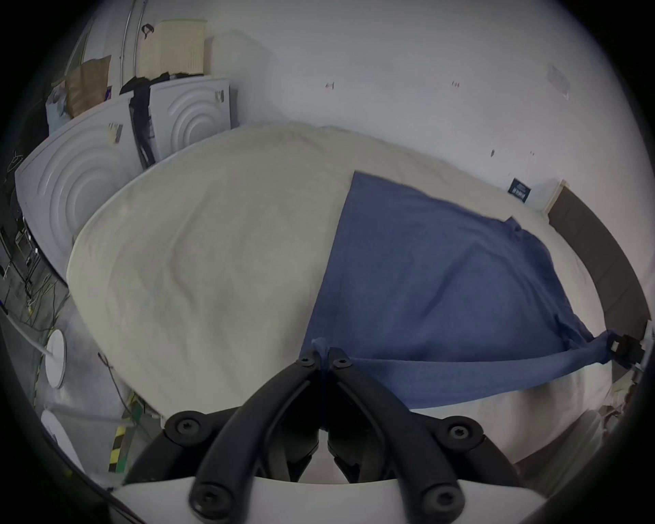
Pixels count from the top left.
range to pixel (438, 107): 68.8 centimetres
3D distance between pixel (438, 107) and pixel (368, 392): 120.2 centimetres
measured depth of pixel (368, 392): 6.3 centimetres
pixel (348, 263) vs pixel (334, 322) nearer: Pixel (334, 322)
nearer of pixel (264, 307) and pixel (364, 157): Pixel (264, 307)
camera-to-pixel (364, 329) distance: 19.0 centimetres
